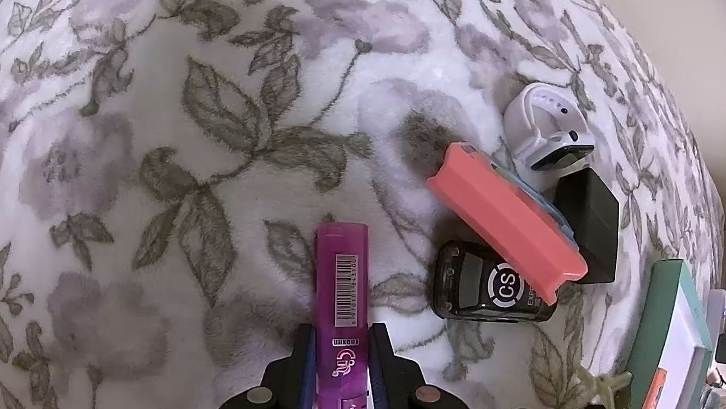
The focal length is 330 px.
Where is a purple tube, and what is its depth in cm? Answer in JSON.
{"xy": [340, 243], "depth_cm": 11.8}
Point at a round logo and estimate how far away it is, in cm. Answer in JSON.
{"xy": [505, 286], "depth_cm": 11.3}
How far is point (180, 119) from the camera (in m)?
0.119
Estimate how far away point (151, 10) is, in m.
0.117
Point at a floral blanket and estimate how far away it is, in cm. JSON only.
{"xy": [164, 80], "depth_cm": 11.8}
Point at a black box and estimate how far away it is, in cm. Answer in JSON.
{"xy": [584, 200], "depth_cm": 12.6}
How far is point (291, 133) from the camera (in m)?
0.127
